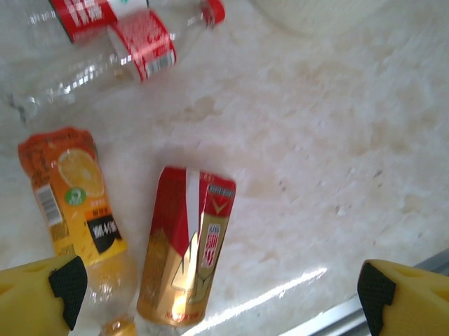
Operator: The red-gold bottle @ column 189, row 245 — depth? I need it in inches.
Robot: Around 9.3 in.
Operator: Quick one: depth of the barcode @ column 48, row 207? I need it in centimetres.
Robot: About 23.2 cm.
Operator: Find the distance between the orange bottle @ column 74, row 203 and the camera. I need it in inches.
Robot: The depth is 9.2 in.
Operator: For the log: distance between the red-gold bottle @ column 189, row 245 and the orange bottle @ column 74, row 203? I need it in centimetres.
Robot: 10.5 cm
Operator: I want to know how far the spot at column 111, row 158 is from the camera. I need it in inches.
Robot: Looks like 11.9 in.
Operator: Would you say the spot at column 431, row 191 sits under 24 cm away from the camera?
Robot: no
